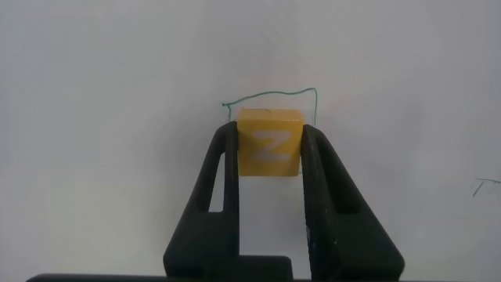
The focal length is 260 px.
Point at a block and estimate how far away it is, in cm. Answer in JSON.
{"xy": [270, 128], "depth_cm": 11.7}
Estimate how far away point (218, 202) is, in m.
0.165
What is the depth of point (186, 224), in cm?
7.6
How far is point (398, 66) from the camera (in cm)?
13.0
